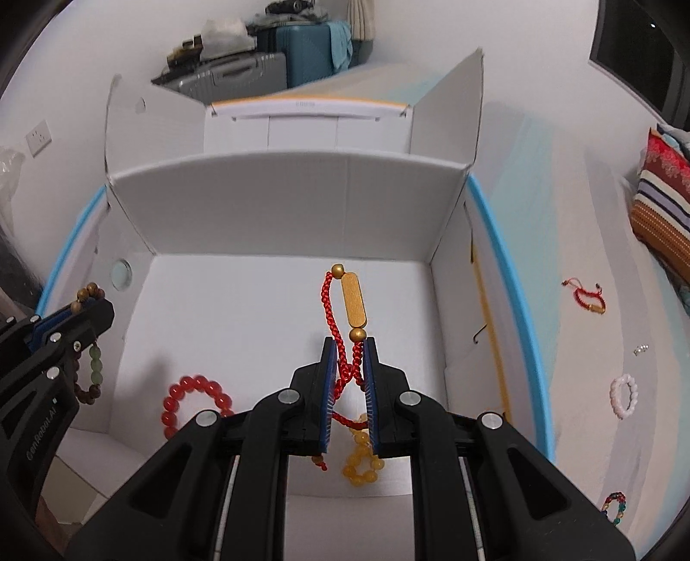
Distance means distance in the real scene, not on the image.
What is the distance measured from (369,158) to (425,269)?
134 mm

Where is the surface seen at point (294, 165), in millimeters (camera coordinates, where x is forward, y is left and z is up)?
(180, 43, 86)

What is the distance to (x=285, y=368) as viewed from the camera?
0.205 metres

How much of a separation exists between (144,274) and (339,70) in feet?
3.671

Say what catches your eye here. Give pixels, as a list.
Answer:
- red cord bracelet (341,328)
- red bead bracelet (196,399)

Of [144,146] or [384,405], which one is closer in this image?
[384,405]

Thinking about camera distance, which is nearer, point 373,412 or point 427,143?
point 373,412

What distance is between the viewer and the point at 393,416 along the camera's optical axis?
0.236 ft

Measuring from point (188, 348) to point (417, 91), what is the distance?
3.199 ft

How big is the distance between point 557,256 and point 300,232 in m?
0.370

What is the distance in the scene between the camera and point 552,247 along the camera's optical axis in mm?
326

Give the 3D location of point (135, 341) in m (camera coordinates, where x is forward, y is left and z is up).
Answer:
(0.201, 0.224, -0.062)

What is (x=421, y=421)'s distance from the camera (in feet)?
0.214

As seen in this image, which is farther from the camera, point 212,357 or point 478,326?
point 212,357

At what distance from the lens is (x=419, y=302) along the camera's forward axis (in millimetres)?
246

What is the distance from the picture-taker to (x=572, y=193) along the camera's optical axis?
1.560 feet

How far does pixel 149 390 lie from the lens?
0.581 feet

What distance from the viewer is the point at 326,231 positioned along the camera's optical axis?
0.238m
